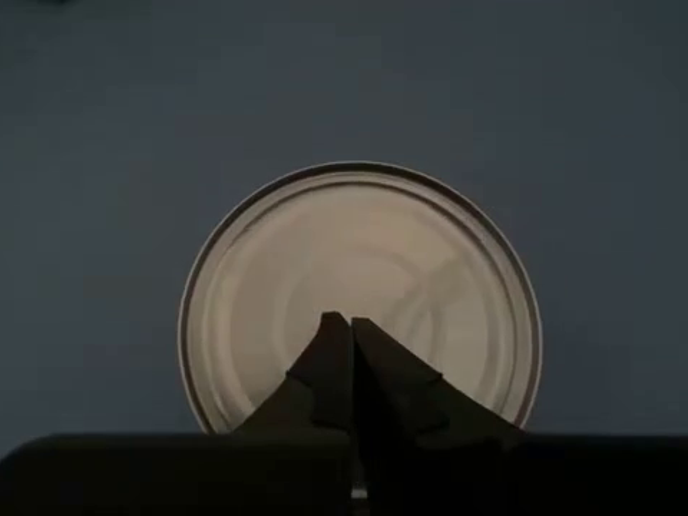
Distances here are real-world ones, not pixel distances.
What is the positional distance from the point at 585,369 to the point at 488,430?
103 millimetres

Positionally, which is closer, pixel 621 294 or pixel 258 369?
pixel 258 369

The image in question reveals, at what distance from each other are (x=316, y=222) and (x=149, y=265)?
6.0cm

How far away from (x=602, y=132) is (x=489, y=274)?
8.4 cm

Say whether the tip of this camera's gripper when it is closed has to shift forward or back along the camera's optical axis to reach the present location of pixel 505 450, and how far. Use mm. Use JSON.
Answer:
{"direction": "back", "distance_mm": 69}

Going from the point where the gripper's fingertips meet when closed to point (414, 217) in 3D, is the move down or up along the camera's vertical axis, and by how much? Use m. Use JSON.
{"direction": "up", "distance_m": 0.031}

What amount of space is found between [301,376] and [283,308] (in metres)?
0.050

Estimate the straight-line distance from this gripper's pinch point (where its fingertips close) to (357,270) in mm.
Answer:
23

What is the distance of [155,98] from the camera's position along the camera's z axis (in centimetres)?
16.8

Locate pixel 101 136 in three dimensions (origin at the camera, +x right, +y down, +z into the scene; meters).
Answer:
(-0.088, -0.044, 0.162)

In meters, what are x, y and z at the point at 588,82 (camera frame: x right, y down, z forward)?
(0.091, -0.066, 0.179)

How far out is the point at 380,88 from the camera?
6.84 inches

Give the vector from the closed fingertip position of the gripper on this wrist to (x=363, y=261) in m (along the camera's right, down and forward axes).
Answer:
(0.002, -0.019, 0.016)

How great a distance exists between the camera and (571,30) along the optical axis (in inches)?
7.31

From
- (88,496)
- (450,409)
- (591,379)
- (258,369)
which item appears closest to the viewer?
(88,496)

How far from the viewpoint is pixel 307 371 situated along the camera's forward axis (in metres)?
0.077

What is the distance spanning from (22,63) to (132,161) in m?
0.064

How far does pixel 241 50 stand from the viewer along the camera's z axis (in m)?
0.176

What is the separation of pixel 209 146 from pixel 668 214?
0.160 metres

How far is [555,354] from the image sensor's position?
147 millimetres

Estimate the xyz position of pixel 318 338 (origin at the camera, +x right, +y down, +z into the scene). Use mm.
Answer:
(-5, 16, 92)

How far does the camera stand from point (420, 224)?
0.131 metres

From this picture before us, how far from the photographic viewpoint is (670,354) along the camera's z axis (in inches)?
5.89

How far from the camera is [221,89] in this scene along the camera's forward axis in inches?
6.70

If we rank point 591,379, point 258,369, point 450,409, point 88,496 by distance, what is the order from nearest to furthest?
point 88,496 → point 450,409 → point 258,369 → point 591,379

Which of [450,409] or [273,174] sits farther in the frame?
[273,174]
